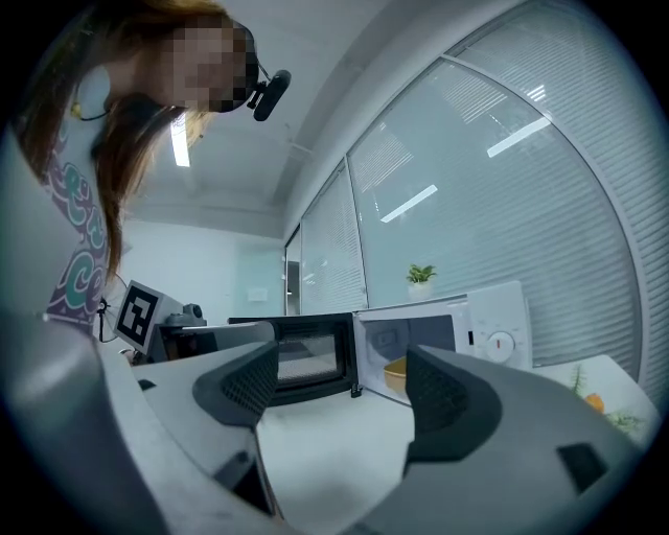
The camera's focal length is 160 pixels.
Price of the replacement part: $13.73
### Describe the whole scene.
A gripper with dark textured jaws points toward an open white microwave with a yellowish item inside. A person with long hair leans in from the upper left, and a black-and-white square marker is on the left. Behind the microwave are large glass panels with blinds, and a small potted plant stands near them.

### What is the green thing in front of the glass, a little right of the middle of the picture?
It is a small potted plant in a white pot.

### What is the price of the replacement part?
$13.73

### At what distance from the camera does pixel column 350, row 160 appear?
Pixel column 350, row 160 sits about 117.8 cm away.

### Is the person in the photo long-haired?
Yes, they are.

### Pixel column 296, row 382 or the container seen at column 396, row 375, farther from camera?
Pixel column 296, row 382, by depth.

